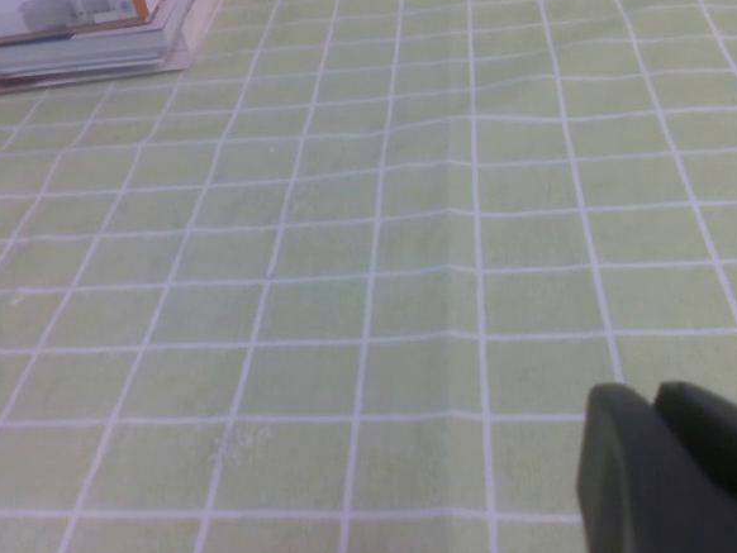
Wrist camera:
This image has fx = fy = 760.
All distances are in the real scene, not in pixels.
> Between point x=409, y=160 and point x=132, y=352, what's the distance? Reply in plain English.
The distance of point x=409, y=160 from point x=132, y=352 is about 0.173 m.
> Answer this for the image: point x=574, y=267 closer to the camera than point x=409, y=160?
yes
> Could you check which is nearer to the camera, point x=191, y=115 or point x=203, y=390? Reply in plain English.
Between point x=191, y=115 and point x=203, y=390, the lens is nearest to point x=203, y=390.
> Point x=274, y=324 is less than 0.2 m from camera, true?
no
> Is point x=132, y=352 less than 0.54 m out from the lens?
yes
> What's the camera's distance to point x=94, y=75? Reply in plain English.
From the viewpoint of this photo, point x=94, y=75 is 0.530 m away.
